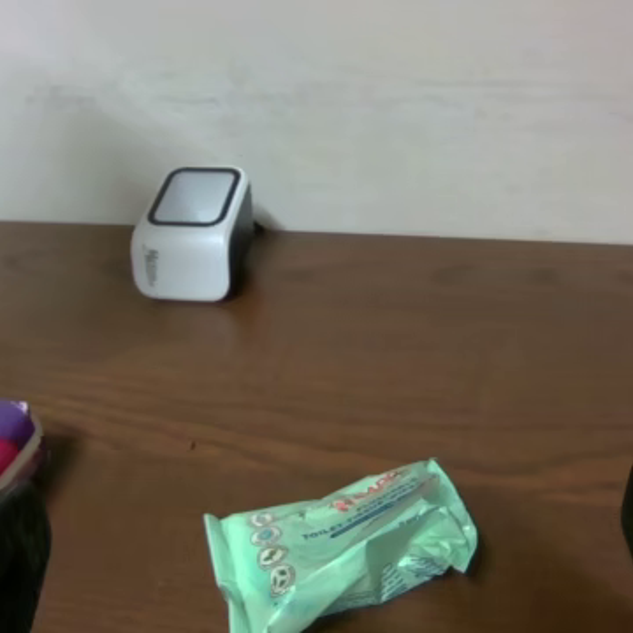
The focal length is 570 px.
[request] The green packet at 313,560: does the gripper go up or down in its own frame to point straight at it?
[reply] Move down.
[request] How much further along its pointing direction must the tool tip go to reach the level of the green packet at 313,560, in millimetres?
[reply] The green packet at 313,560 is 106mm ahead.
